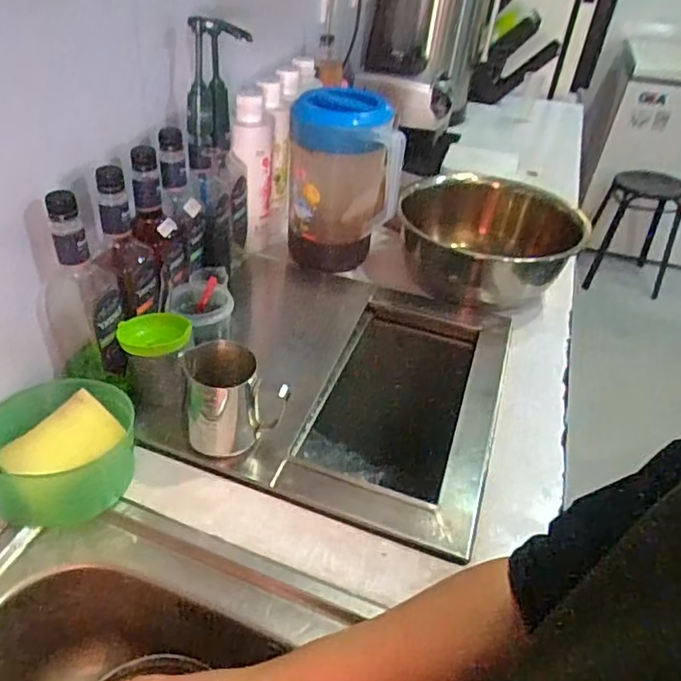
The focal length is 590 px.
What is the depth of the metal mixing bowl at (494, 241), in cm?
97.2
